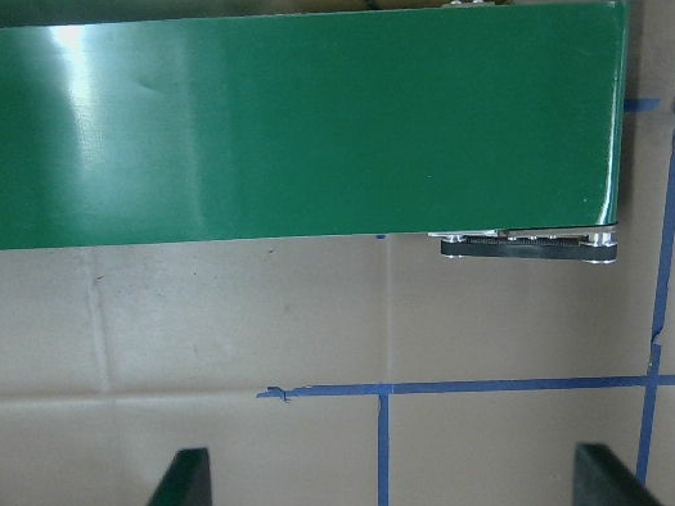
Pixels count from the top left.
1. Could you figure out which of point (386, 161) and point (619, 379) is farther away?
point (619, 379)
2. i need the depth for point (556, 302)
50.7 centimeters
3. What is the distance between point (635, 152) and point (361, 474), measured point to point?
36.9 centimeters
4. Where along the depth axis is point (361, 474), counting from the camera?
55.4 centimeters
5. How much distance separates the camera from point (635, 152)?
47.2 centimeters
6. Give me the depth of point (666, 7).
44.3 centimeters
7. Between point (556, 302) and point (386, 161), what's the distance?
21.3 centimeters
8. From where this photo was taken, how far away is point (230, 342)?
52.1 centimeters
